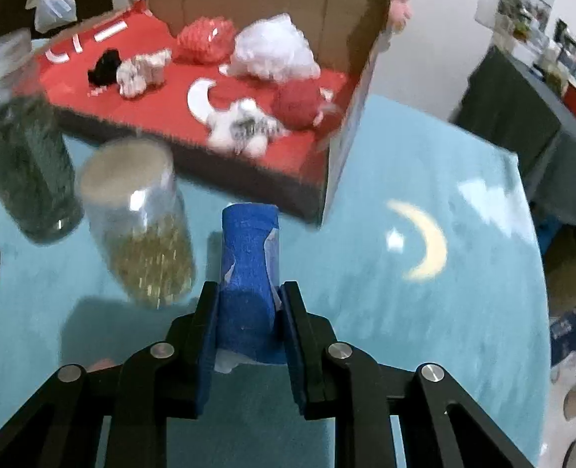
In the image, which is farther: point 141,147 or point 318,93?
point 318,93

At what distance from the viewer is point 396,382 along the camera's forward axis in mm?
73

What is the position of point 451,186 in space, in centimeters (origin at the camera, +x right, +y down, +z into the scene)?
(14.8, -3.9, 24.7)

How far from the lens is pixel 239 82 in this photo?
0.296 m

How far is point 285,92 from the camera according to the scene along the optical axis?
0.243 m

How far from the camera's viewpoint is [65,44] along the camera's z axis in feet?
0.813

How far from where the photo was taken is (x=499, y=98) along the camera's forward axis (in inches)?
27.57

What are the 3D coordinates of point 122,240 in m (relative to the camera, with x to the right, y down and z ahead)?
(-0.062, 0.003, 0.104)

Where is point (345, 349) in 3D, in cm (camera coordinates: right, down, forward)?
(1.7, 3.2, 8.2)

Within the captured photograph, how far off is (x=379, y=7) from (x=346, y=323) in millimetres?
326

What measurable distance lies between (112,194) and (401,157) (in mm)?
241

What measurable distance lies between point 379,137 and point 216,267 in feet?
0.655

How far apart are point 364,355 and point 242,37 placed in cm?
32.1

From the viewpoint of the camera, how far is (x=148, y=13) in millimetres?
343

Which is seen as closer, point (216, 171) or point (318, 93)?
point (216, 171)

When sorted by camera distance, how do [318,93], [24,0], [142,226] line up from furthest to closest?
[24,0], [318,93], [142,226]

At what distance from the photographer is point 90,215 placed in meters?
0.094

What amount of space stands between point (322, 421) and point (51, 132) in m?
0.203

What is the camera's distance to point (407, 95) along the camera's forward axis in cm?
110.3

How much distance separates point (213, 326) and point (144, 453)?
0.055 meters

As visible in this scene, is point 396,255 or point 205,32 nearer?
point 396,255

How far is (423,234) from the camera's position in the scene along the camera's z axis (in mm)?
206

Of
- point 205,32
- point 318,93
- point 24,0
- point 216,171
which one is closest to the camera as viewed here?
point 216,171
